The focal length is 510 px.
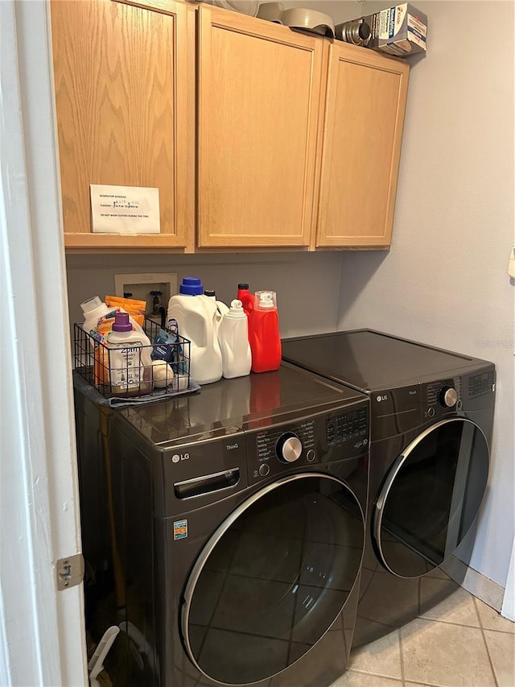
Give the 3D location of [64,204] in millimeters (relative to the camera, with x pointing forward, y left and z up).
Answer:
(1316, 502, 360)

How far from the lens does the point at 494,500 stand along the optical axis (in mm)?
1843

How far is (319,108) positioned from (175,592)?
4.92 feet

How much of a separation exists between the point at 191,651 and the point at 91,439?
1.92 feet

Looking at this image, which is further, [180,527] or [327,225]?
[327,225]

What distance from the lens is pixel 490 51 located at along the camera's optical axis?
1665mm

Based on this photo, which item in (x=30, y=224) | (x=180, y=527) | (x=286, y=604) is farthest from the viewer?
(x=286, y=604)

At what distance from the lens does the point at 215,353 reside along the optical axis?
4.81 ft

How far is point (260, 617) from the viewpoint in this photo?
1294mm

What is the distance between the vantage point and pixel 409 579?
171 centimetres

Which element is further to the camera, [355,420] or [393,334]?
[393,334]

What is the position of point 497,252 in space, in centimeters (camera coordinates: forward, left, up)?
(173, -82, 31)

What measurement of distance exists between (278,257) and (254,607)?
4.32ft

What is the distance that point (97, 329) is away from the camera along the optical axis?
138cm

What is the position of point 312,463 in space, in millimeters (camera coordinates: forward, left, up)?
(1284, -140, -305)

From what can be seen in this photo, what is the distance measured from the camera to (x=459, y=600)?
6.31 feet

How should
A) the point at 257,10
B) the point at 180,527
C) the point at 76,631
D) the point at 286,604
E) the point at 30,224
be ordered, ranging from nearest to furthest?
the point at 30,224
the point at 76,631
the point at 180,527
the point at 286,604
the point at 257,10

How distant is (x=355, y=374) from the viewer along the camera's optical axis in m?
1.63

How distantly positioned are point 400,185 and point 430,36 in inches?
20.3

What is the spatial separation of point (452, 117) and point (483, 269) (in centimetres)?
55

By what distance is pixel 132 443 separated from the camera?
116 cm

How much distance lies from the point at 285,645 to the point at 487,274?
1348 millimetres

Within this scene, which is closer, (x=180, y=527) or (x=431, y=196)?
(x=180, y=527)
